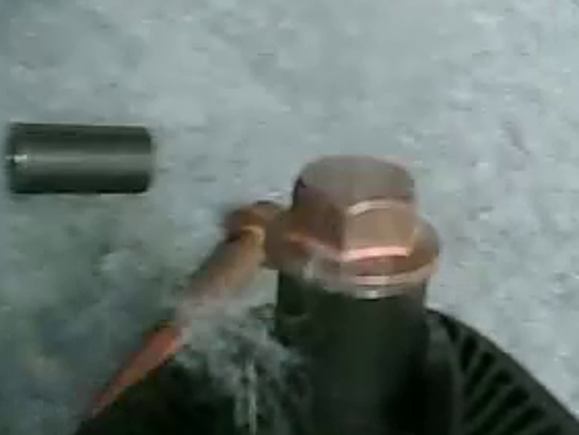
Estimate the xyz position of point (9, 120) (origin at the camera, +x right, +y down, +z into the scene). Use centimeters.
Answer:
(-7.1, -2.5, 24.6)

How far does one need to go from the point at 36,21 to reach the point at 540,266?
16.6cm

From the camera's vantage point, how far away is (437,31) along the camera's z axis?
345 mm

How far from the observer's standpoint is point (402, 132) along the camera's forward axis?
0.299 m

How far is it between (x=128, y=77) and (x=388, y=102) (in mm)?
87

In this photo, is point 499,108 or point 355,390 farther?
point 499,108

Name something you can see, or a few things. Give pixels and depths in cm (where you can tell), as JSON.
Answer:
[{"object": "loose black sleeve", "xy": [81, 161], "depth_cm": 23.2}, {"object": "loose copper bolt", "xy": [190, 320]}]

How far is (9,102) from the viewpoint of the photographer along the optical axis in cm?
25.0

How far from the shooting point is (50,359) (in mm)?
211

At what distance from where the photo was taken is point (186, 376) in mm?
110

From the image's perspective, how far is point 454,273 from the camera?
0.882 feet

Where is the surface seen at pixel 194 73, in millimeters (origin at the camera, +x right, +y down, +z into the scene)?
(-28, -43, 282)

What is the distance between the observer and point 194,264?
0.240 m

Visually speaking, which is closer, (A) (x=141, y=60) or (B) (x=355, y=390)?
(B) (x=355, y=390)

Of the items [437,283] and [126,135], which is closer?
[126,135]

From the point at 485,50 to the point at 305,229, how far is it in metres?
0.256

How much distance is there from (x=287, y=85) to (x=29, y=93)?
7.9 cm

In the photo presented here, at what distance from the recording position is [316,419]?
0.114 m
